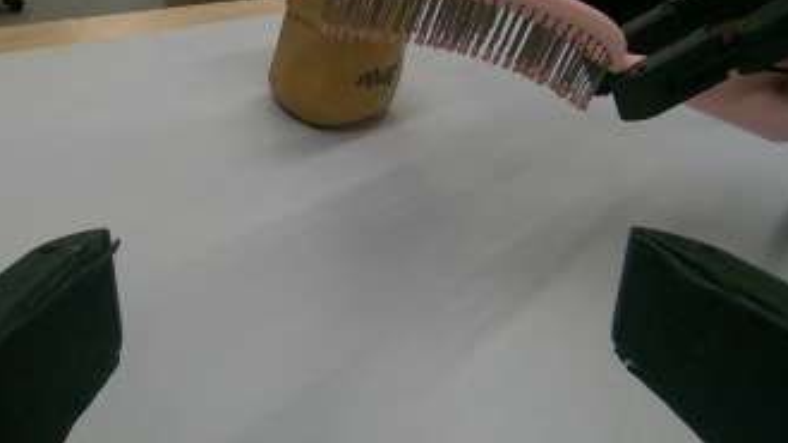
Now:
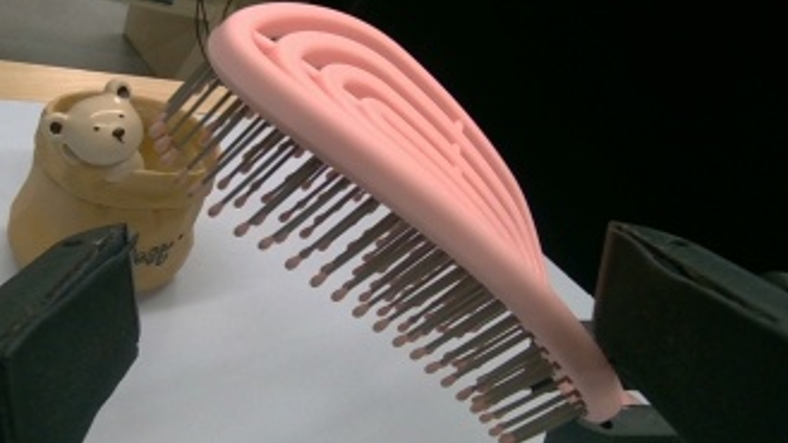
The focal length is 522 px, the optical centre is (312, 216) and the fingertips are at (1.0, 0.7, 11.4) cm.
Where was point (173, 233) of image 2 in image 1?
[396, 57]
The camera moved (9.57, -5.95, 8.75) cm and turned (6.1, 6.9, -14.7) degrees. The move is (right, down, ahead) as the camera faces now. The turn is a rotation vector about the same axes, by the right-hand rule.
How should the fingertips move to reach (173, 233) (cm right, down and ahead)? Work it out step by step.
Match in image 1: (396, 57)
Lens distortion: small
Without the rotation = (396, 57) rotated by (-6.1, -6.9, 14.7) degrees = (361, 135)
Shift in x = 361 - 173 = 188 px
Pixels from centre = 361 - 312 = 49 px
Depth = (focal length · move right - pixels from centre · move ahead) / shift = (522 · 9.57 - 49 · 8.75) / 188 = (4995.54 - 428.75) / 188 = 4566.79 / 188 = 24.3 cm
Right of the camera = (x - centre x) · depth / focal length = (173 - 312) · 24.3 / 522 = -6.5 cm
Down from the camera = (y - centre y) · depth / focal length = (233 - 216) · 24.3 / 522 = 0.8 cm
Offset = (right, down, depth) - fingertips = (-6.5, 0.8, 24.3) - (1.0, 0.7, 11.4) = (-7.5, 0.1, 12.9) cm
If I closed now, would that point be between the fingertips? no
